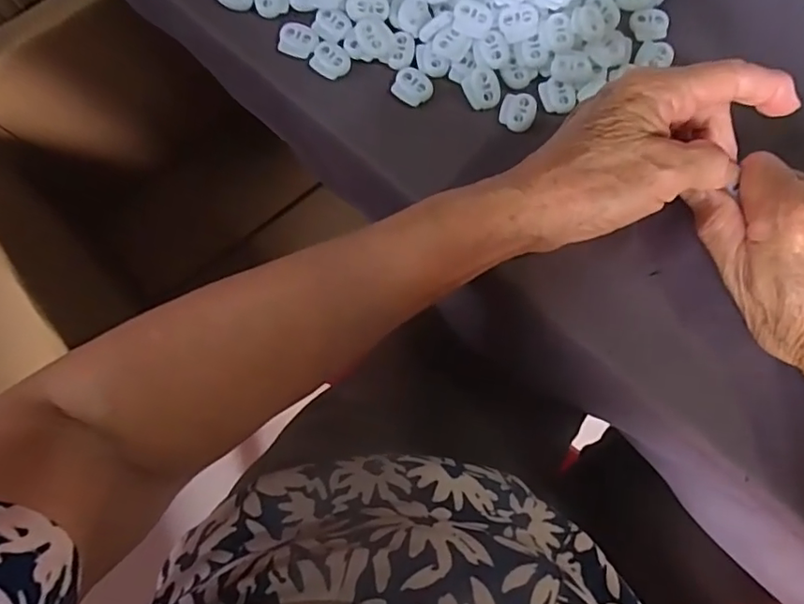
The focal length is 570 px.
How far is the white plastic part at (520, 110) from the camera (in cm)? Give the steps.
Edge pixels: (518, 93), (518, 132)
Actual size ≈ 2.2 cm
Apparent size = 132 - 93 = 39 px
Depth = focal length × actual size / apparent size = 570 × 2.2 / 39 = 32.2 cm
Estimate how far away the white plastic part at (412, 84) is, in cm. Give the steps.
Edge pixels: (395, 75), (430, 98)
Actual size ≈ 2.3 cm
Apparent size = √((430 - 395)² + (98 - 75)²) = 42 px
Depth = focal length × actual size / apparent size = 570 × 2.3 / 42 = 31.2 cm
